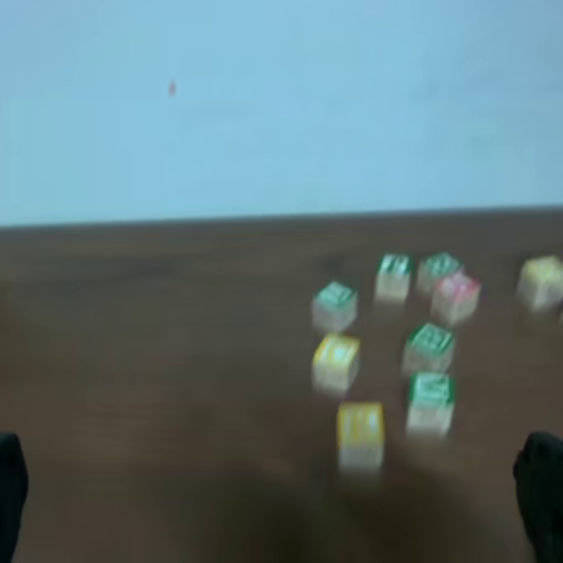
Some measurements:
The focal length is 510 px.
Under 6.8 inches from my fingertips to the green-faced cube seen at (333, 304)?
Nope.
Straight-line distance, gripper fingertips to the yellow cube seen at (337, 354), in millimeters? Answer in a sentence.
The distance separating the yellow cube seen at (337, 354) from the fingertips is 321 millimeters.
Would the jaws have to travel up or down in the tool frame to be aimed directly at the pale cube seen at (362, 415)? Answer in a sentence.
To aim directly at the pale cube seen at (362, 415), the end effector must shift, in its own frame, down.
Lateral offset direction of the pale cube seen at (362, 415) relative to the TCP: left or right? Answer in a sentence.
Relative to my fingers, the pale cube seen at (362, 415) is on my right.
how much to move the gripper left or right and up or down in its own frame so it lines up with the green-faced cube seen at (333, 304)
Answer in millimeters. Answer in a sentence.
To line the gripper up with the green-faced cube seen at (333, 304) in its own frame, it should move 59 millimeters right and 146 millimeters down.
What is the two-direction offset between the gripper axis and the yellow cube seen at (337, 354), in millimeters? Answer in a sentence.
The alignment correction needed for the yellow cube seen at (337, 354) in the gripper's own frame is 56 millimeters right and 160 millimeters down.
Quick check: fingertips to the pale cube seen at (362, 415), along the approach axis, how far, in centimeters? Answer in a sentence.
Only counting the approach direction, the pale cube seen at (362, 415) is forward of the fingertip plane by 21.2 centimeters.
